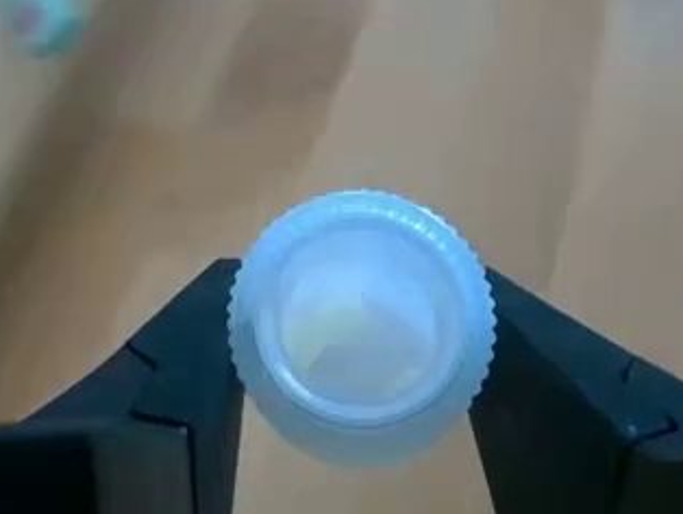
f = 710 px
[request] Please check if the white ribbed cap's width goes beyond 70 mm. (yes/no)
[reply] No.
